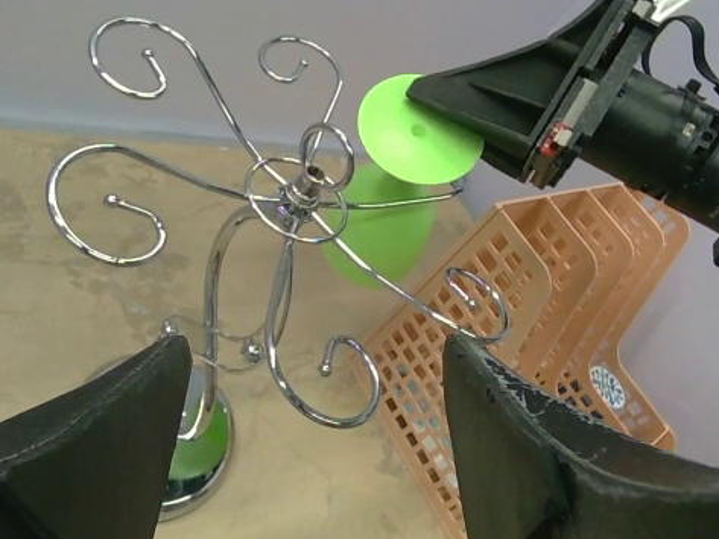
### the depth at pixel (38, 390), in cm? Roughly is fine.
49 cm

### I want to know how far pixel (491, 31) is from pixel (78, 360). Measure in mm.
700 mm

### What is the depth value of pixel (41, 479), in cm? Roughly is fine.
7 cm

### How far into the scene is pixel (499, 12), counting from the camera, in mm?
828 mm

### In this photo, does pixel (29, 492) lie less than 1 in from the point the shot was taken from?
No

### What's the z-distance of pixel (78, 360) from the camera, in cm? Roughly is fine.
53 cm

